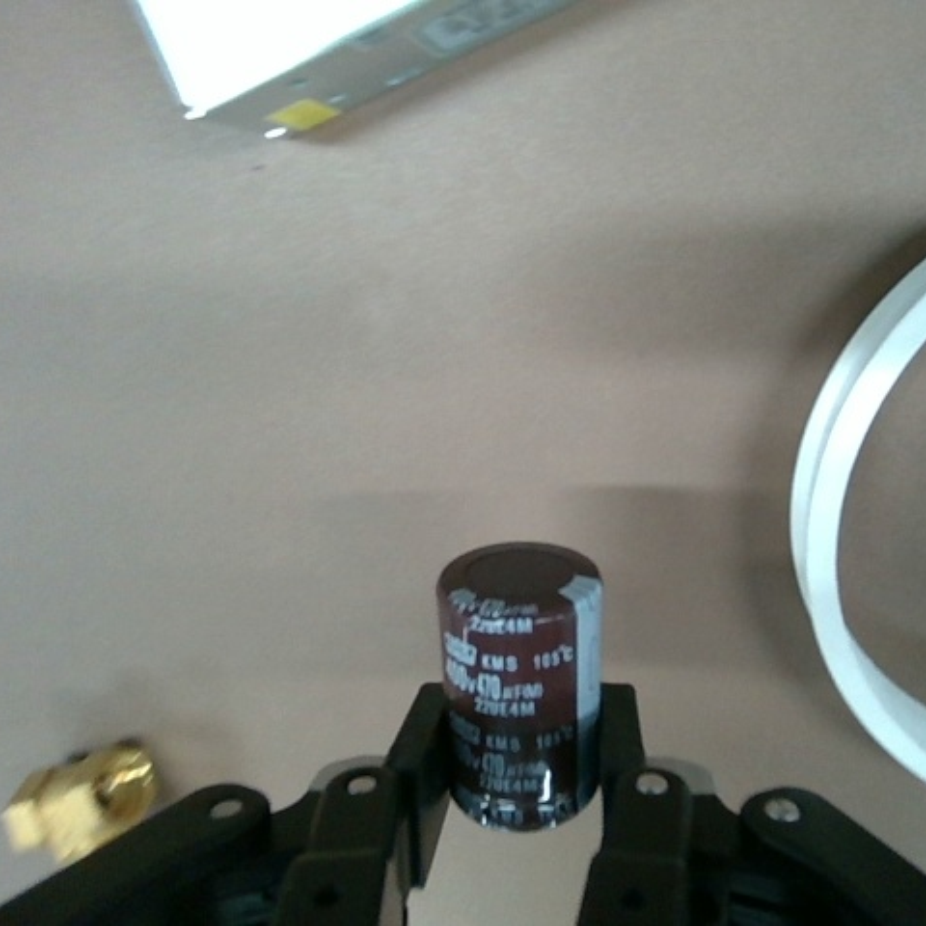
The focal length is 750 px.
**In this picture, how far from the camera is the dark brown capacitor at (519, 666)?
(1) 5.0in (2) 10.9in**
(1) 5.0in

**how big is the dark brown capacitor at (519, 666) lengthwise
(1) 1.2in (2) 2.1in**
(2) 2.1in

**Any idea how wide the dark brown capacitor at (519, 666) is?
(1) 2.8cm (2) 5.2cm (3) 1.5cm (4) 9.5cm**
(1) 2.8cm

